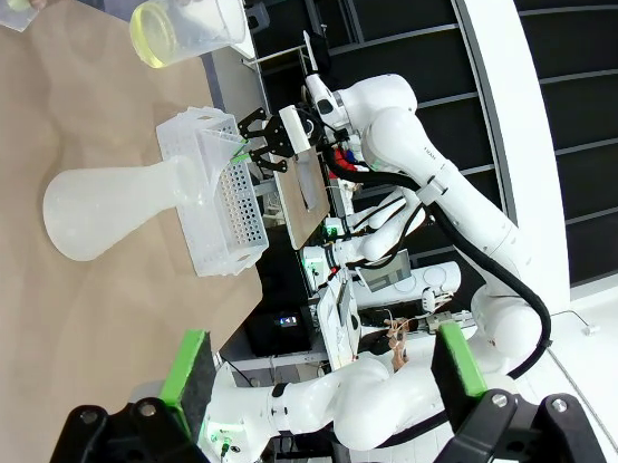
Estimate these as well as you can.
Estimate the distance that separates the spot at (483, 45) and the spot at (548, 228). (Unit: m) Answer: 2.24 meters.
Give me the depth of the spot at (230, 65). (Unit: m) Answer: 3.91 meters.
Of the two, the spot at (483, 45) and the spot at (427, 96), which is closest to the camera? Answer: The spot at (483, 45).
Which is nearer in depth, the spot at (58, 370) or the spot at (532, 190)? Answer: The spot at (58, 370).
